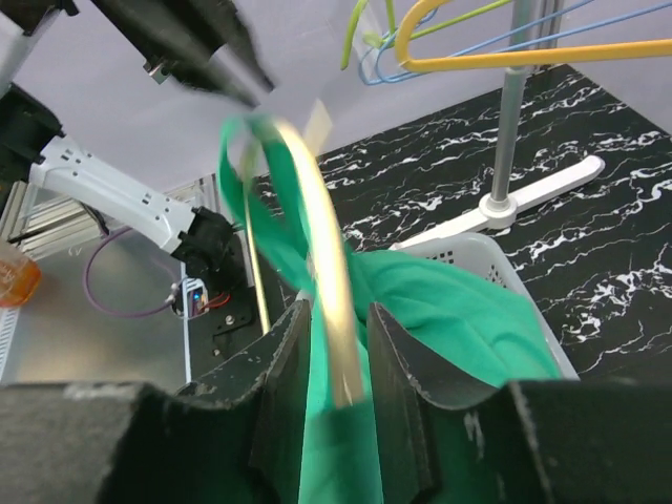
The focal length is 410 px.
Question: How far is the green cloth at [473, 320] in front of your fingers, counting only the direction they point?
Answer: 13.1 centimeters in the pointing direction.

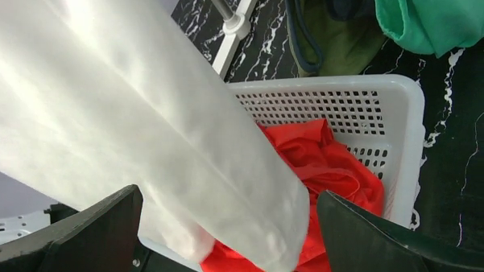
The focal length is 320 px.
Question: How far is the white basket at [374, 112] in front of your fingers, counting only the direction they point?
Answer: 20.9 centimeters in the pointing direction.

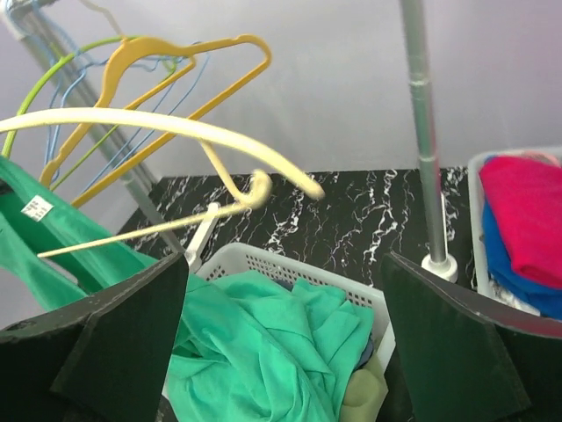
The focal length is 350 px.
Question: How far is the green cloth at [270, 353] in front of your fingers, counting only the direction they point?
Answer: 4.8 centimeters in the pointing direction.

